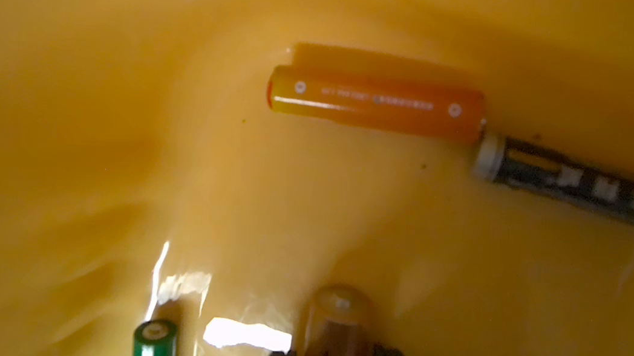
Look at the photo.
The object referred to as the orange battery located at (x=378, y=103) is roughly 1.7 inches long.
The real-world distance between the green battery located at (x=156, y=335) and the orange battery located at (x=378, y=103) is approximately 3.0 inches.
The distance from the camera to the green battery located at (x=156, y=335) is 4.0 inches.
